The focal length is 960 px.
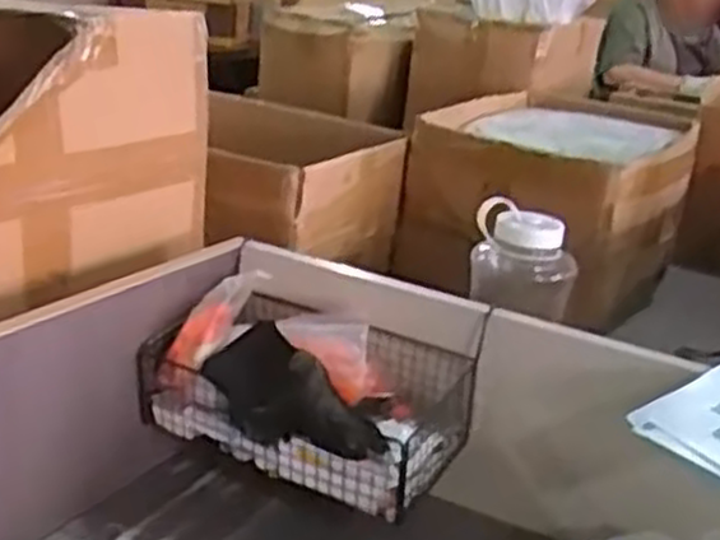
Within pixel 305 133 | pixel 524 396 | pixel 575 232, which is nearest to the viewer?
pixel 524 396

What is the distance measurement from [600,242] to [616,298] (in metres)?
0.158

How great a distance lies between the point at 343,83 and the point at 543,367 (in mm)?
1322

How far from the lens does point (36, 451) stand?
780 millimetres

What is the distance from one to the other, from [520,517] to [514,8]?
1282 millimetres

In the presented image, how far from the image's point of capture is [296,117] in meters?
1.488

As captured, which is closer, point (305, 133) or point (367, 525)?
point (367, 525)

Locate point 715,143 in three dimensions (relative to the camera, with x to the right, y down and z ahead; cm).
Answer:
(63.9, -22.8, 175.6)

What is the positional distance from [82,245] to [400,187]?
648mm

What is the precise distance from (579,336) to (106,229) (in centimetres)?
45.4

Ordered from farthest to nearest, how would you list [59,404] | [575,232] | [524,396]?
1. [575,232]
2. [524,396]
3. [59,404]

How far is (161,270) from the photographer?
2.896ft

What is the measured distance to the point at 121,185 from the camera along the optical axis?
91.9 cm

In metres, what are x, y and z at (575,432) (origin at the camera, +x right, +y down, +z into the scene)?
(0.190, 0.144, 0.858)

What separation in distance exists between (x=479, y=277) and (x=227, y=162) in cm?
36.9

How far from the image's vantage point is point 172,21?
3.082ft

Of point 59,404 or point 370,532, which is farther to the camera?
point 370,532

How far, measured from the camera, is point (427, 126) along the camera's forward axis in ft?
4.706

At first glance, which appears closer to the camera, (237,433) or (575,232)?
(237,433)

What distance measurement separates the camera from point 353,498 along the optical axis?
795 millimetres

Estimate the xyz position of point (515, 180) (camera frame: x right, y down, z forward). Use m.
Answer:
(0.218, -0.126, 1.358)

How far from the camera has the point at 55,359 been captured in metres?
0.771

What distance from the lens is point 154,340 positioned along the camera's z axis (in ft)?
2.860
